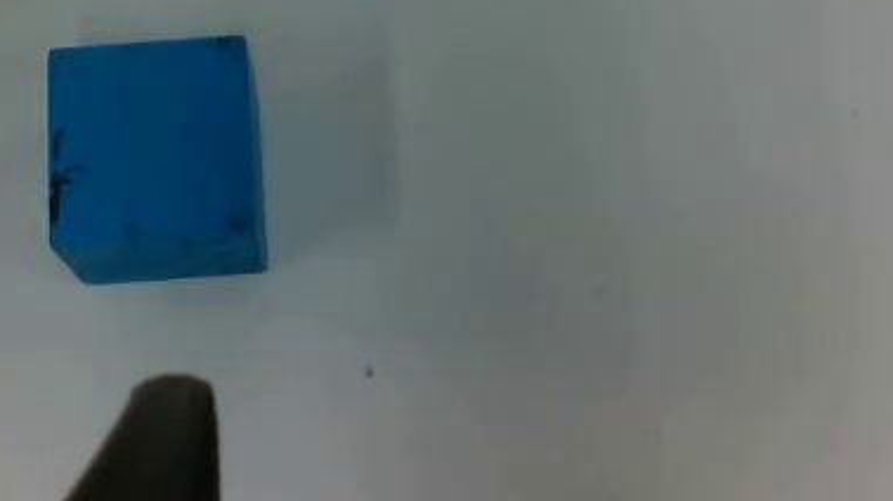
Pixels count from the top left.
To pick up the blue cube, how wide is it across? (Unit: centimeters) 5.0
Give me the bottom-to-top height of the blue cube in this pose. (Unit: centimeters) 4.9
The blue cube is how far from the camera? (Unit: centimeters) 34.2
